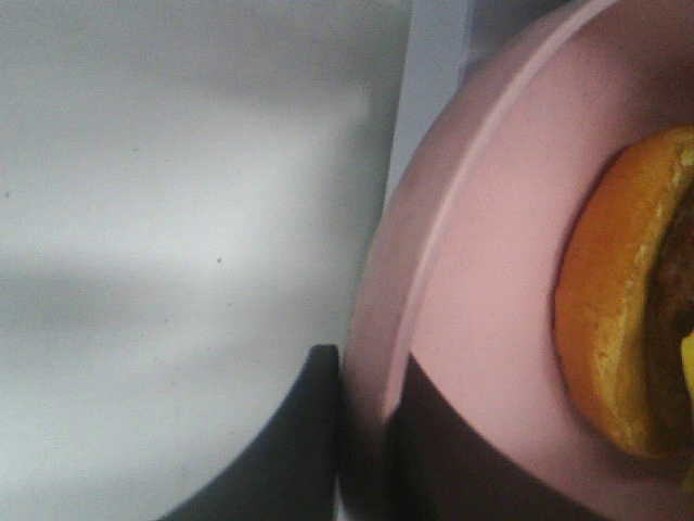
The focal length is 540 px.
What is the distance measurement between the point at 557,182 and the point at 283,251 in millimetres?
91

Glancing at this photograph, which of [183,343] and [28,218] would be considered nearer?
[28,218]

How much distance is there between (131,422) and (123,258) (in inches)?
1.92

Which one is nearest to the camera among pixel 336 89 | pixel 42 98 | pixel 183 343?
pixel 42 98

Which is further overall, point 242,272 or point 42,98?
point 242,272

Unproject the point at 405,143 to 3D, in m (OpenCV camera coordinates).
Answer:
(0.019, -0.032, 0.180)

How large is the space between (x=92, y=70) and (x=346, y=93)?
8.5 cm

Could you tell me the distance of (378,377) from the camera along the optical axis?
86mm

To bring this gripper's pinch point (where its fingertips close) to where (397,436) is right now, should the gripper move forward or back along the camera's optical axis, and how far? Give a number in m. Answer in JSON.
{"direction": "back", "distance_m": 0.038}

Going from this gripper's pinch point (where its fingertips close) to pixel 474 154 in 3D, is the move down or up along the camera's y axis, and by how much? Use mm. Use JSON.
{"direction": "up", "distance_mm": 45}

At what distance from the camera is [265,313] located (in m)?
0.184

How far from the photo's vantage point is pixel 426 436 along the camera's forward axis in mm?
81

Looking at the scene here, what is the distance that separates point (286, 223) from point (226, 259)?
25 mm

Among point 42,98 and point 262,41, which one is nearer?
point 42,98

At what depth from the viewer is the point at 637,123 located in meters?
0.147

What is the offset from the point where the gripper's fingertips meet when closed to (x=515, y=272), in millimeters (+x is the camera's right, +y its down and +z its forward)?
(45, -23, 24)

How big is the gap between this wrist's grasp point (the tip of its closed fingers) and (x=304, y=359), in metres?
0.077

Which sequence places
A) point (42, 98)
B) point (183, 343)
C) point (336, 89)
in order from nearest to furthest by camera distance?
point (42, 98), point (183, 343), point (336, 89)

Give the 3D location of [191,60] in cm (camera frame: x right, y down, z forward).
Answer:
(-4.7, -5.4, 16.3)

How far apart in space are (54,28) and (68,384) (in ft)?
0.310

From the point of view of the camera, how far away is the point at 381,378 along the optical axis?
85 mm

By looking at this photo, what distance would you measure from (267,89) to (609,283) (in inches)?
4.63

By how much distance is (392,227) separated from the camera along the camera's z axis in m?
0.098

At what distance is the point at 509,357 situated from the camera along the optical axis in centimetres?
14.3

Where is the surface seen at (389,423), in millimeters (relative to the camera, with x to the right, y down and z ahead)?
(7, 29, 86)

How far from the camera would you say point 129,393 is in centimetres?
16.0

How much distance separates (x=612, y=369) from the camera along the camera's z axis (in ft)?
0.458
